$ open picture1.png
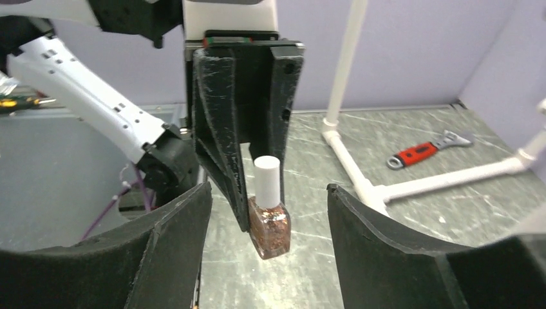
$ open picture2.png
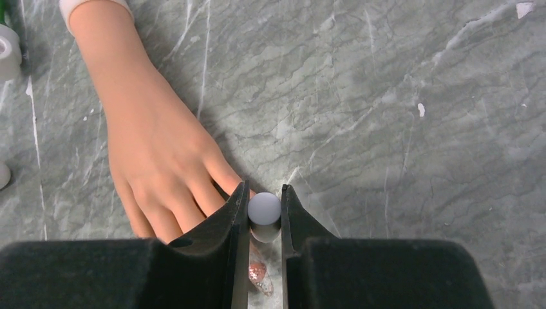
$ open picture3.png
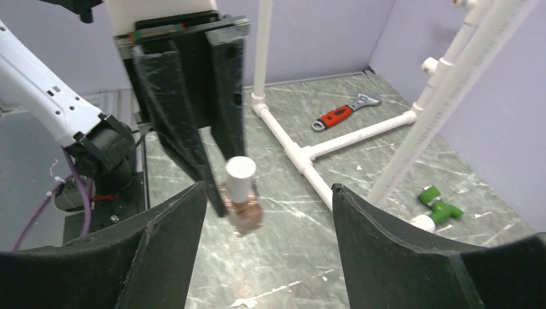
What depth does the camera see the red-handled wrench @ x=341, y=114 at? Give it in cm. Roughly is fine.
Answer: Depth: 71 cm.
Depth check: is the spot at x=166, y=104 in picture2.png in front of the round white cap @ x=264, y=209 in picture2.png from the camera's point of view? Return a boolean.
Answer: False
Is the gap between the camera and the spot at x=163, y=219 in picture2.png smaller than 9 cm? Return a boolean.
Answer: False
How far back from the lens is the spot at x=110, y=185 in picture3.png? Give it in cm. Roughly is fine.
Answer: The depth is 48 cm.
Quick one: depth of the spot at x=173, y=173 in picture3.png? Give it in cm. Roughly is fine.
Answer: The camera is 56 cm from the spot at x=173, y=173 in picture3.png.
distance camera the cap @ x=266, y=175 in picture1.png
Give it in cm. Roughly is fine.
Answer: Roughly 16 cm from the viewpoint.
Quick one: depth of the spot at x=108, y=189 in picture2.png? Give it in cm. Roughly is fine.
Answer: Depth: 24 cm.
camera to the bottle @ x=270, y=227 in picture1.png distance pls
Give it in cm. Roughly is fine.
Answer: The depth is 18 cm.
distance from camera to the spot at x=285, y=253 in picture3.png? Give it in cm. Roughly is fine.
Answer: I'd say 48 cm.
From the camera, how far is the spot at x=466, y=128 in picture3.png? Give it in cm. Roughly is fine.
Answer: Depth: 65 cm.
